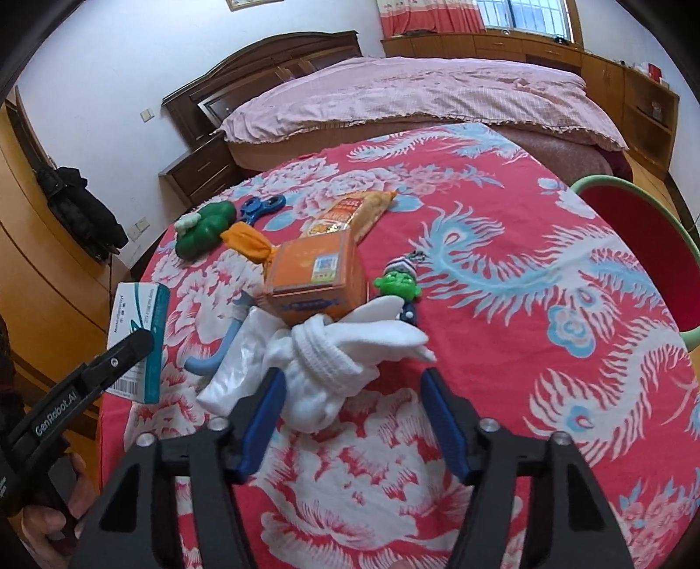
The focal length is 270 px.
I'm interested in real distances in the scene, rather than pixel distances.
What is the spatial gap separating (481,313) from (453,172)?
173 millimetres

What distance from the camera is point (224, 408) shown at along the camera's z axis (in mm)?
131

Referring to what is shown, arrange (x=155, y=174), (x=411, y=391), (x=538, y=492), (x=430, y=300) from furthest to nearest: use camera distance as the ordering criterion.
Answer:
(x=155, y=174) → (x=430, y=300) → (x=411, y=391) → (x=538, y=492)

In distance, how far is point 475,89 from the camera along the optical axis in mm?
533

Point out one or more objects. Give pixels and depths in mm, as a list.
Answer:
- bench (503, 272): 157 mm
- white socks (333, 363): 114 mm

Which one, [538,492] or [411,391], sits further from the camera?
[411,391]

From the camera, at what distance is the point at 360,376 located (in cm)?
11.6

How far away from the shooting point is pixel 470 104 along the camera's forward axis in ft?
1.783

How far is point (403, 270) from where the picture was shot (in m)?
0.161

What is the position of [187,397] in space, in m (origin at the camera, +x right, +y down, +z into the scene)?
(-0.127, 0.072, 0.172)

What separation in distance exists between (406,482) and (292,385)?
0.074 m

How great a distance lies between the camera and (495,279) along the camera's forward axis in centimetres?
15.6

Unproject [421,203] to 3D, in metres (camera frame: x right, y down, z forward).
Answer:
(0.062, -0.089, 0.221)

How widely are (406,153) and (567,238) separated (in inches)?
8.46

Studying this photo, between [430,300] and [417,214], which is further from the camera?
[417,214]

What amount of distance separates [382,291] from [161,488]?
145 mm

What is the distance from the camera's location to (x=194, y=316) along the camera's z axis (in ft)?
0.731

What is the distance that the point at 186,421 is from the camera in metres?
0.159
